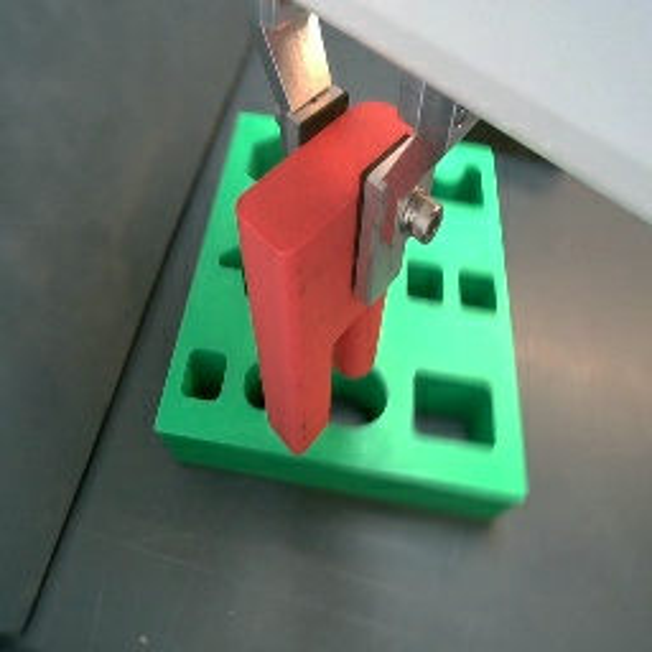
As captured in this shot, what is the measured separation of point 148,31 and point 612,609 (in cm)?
50.1

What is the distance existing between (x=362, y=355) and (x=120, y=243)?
226 mm

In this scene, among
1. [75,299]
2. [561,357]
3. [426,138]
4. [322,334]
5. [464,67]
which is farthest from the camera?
[561,357]

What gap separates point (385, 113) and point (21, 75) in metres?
0.28

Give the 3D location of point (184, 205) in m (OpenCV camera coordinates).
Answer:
(-0.126, -0.087, 0.374)

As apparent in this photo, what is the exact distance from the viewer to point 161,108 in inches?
14.39

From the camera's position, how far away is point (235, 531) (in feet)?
0.89

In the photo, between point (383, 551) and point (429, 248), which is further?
point (429, 248)

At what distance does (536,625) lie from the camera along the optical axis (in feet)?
0.83

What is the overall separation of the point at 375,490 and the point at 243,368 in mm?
107

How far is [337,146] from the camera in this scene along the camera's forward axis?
0.13 meters

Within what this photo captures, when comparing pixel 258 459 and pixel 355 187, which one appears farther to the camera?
pixel 258 459

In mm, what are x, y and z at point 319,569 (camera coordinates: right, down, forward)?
(1, 119, 262)

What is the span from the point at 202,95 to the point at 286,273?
0.35 metres

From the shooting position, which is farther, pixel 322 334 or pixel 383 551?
pixel 383 551

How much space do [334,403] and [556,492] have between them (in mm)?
167

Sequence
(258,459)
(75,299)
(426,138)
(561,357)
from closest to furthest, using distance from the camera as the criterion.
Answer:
(426,138)
(258,459)
(75,299)
(561,357)

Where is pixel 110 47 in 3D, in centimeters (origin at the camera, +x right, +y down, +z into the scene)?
(-17.6, -17.9, 33.5)

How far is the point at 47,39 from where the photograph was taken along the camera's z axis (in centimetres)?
29.3

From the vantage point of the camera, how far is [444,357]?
0.27 meters

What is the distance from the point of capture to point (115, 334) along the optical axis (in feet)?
1.00

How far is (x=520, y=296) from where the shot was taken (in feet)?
1.15

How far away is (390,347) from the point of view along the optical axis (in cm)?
27.1
